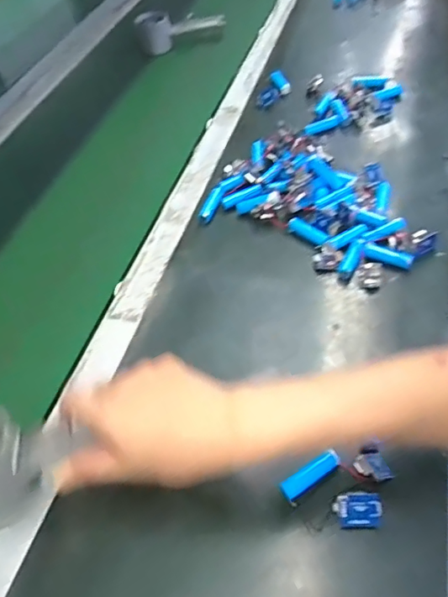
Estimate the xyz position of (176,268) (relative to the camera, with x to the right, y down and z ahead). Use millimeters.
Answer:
(-52, -33, 564)

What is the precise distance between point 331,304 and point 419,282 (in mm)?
91

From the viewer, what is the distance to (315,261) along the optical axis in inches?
21.28

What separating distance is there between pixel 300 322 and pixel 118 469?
0.258 meters

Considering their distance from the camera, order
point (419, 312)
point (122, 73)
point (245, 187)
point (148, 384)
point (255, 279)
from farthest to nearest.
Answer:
point (122, 73) > point (245, 187) > point (255, 279) > point (419, 312) > point (148, 384)

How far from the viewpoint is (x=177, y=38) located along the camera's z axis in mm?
899

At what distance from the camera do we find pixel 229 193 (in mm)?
618

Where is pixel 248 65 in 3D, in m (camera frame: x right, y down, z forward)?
(0.039, -0.374, 0.806)

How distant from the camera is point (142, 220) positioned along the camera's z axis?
0.613 metres

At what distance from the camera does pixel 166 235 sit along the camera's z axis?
59.7 cm

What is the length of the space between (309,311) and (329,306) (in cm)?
2.1

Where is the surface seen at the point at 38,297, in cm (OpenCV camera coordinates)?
(-19.3, -0.1, 54.9)

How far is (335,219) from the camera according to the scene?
565mm

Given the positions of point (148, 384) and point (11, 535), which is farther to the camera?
point (11, 535)

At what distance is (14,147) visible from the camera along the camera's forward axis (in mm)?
784

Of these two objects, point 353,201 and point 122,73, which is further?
point 122,73

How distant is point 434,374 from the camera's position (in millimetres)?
335

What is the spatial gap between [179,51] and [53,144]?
285 millimetres

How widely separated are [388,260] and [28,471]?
0.379m

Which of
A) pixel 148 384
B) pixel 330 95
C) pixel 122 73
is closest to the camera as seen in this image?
pixel 148 384

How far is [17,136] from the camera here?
784 millimetres

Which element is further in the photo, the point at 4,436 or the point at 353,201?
the point at 353,201

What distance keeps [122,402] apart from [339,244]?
0.956 feet
